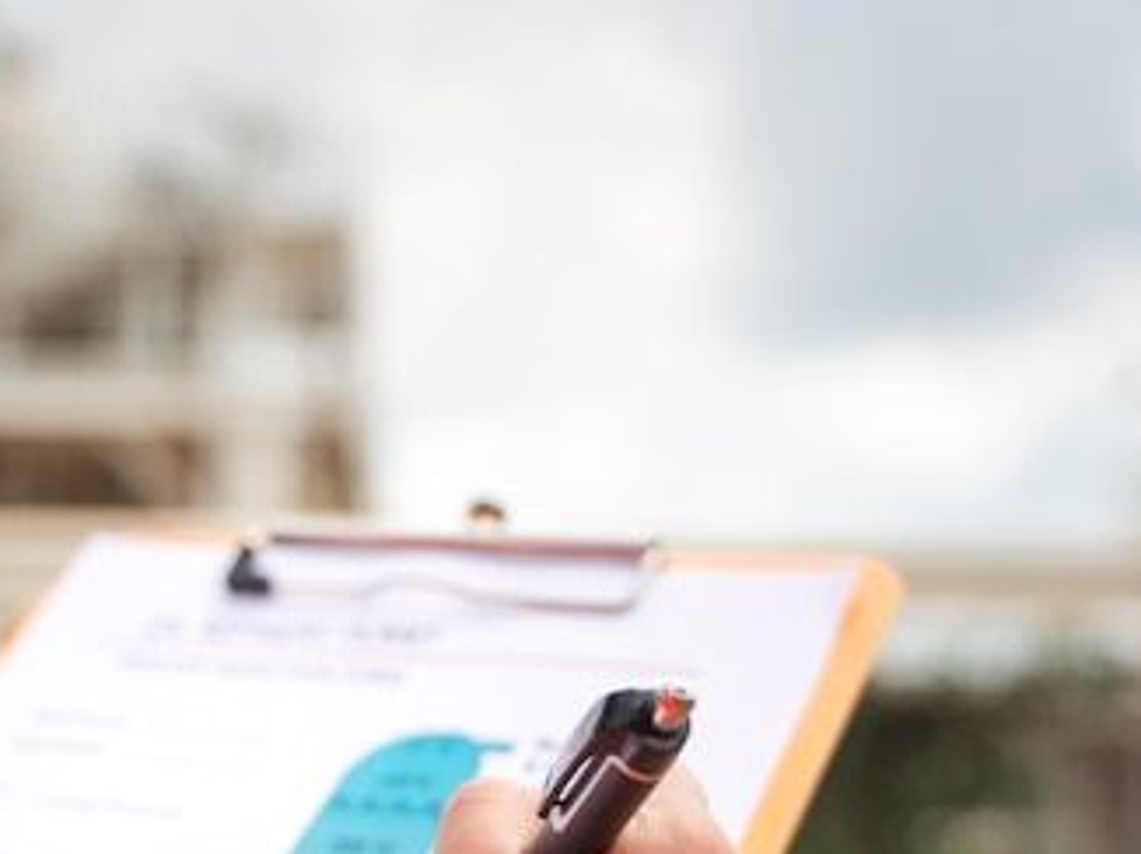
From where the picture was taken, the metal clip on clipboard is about 77 cm away.
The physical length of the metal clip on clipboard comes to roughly 11 cm.
